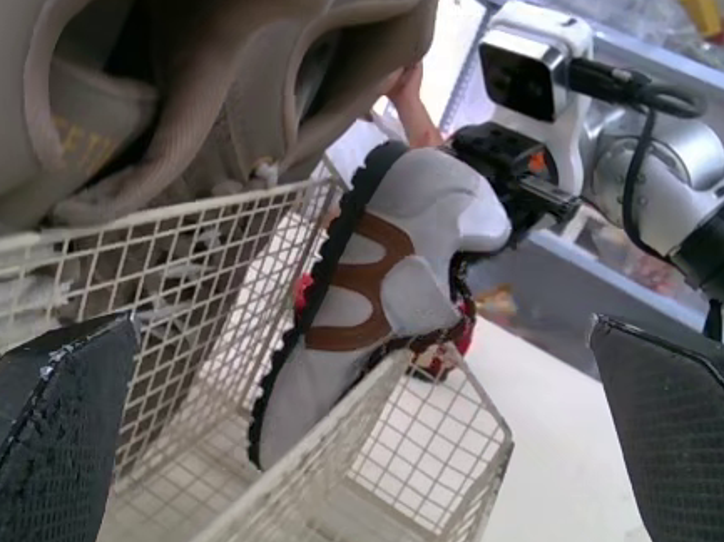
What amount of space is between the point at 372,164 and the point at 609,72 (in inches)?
5.45

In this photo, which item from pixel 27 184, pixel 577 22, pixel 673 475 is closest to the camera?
pixel 673 475

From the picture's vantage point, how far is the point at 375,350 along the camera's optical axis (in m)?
0.279

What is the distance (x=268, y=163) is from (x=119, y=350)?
0.167 meters

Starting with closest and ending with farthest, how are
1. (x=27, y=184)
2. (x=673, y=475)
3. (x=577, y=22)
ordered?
(x=673, y=475) < (x=27, y=184) < (x=577, y=22)

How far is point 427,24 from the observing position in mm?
241

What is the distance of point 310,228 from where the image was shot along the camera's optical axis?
1.091 feet

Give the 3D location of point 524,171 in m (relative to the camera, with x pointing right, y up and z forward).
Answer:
(0.077, 0.048, 0.326)

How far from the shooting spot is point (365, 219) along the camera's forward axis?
0.270 metres

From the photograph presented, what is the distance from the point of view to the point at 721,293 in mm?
388

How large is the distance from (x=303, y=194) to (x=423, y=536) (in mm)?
204

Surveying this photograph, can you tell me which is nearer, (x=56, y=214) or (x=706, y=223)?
(x=56, y=214)

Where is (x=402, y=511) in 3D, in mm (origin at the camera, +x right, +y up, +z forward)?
(22, -136, 374)

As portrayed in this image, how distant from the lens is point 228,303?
11.60 inches

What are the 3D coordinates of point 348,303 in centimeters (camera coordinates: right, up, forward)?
(-0.6, -1.3, 26.9)

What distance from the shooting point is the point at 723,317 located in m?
0.397

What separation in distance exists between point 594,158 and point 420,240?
16.9 centimetres

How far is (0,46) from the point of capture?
0.117m

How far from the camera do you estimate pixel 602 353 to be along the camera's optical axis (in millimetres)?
103

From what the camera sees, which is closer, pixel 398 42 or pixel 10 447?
pixel 10 447

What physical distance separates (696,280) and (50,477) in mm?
398

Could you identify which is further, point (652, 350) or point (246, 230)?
point (246, 230)

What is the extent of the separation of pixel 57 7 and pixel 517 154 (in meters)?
0.245
